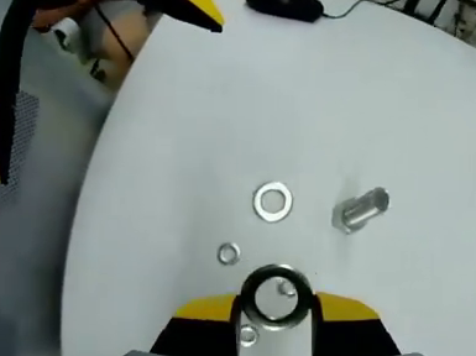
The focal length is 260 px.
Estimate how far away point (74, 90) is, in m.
0.213
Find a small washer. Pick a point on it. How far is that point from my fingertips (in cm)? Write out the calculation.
Where the fingertips would meet: pixel (273, 301), depth ≈ 12.5 cm
Small washer: pixel (273, 187), depth ≈ 23.5 cm
Forward = object depth − fingertip depth = 23.5 − 12.5 = 11.0 cm
Right of the fingertips ≈ 0.3 cm
Down from the fingertips ≈ -5.6 cm
Total distance = √(forward² + right² + down²) = √(11.0² + 0.3² + (-5.6)²) = 12.3 cm
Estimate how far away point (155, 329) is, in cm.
18.8
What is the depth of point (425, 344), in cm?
19.4
